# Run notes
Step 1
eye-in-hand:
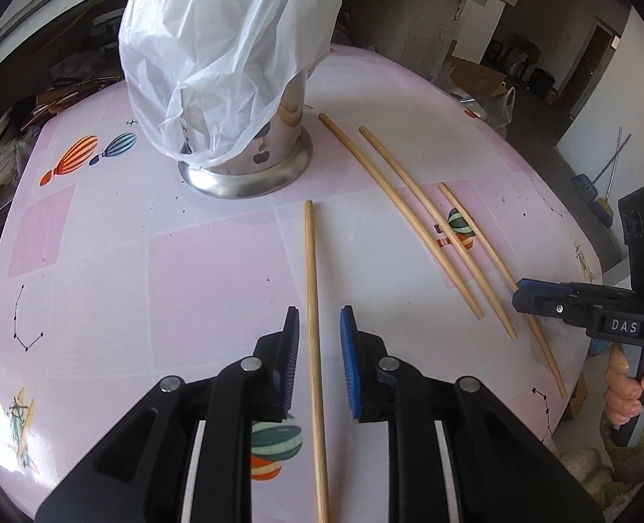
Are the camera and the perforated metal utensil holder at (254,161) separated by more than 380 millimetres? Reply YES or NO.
NO
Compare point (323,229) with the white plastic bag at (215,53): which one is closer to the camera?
The white plastic bag at (215,53)
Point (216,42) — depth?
75 millimetres
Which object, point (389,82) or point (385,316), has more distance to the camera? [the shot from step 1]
Point (389,82)
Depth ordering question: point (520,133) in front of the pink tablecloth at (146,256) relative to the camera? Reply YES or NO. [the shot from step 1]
NO
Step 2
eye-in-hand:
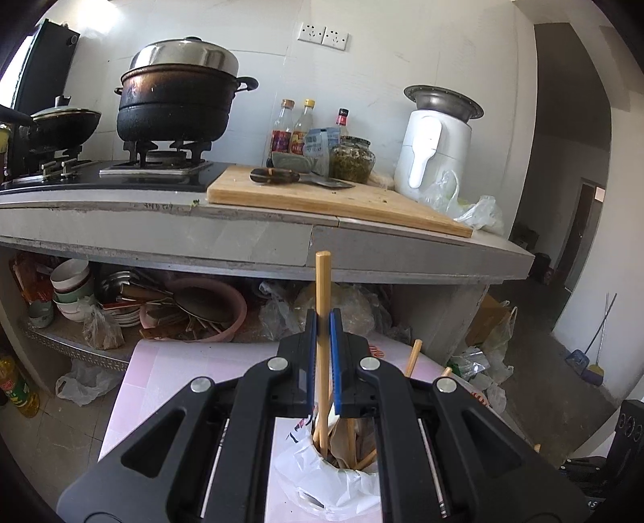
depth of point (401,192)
716 millimetres
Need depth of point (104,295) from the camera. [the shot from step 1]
139 millimetres
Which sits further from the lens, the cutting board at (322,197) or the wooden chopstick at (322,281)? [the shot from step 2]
The cutting board
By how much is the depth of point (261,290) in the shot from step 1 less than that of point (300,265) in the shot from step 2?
161 millimetres
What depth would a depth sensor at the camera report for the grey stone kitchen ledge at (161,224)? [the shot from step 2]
253 millimetres
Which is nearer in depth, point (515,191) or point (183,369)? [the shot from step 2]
Point (183,369)
